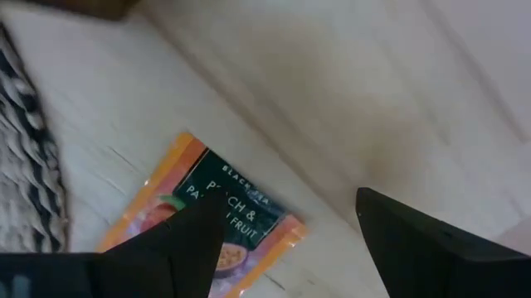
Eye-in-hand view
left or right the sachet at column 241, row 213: left
